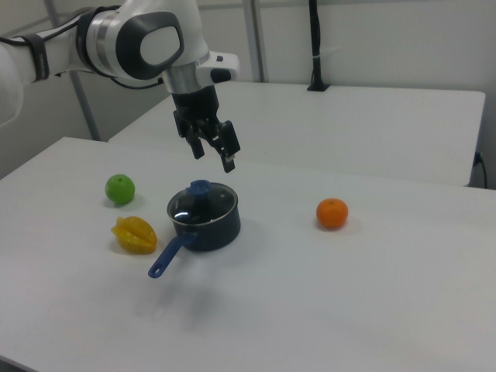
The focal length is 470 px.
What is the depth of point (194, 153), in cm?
91.8
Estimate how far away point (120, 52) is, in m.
0.649
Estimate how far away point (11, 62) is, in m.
0.540
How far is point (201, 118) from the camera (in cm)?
80.5
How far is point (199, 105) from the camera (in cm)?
79.2
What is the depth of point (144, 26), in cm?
65.1
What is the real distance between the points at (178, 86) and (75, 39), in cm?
16.8
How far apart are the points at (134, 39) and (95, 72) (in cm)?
12.3
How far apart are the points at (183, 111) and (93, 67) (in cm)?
16.3
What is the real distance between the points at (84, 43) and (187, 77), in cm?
16.1
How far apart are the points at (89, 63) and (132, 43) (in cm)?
10.3
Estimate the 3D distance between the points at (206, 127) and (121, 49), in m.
0.223
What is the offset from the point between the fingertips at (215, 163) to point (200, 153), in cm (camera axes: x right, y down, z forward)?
-3.1, -2.0, 2.5
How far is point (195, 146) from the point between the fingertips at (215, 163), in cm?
5.1
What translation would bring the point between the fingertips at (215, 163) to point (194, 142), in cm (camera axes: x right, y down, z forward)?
-4.0, -4.1, 0.8
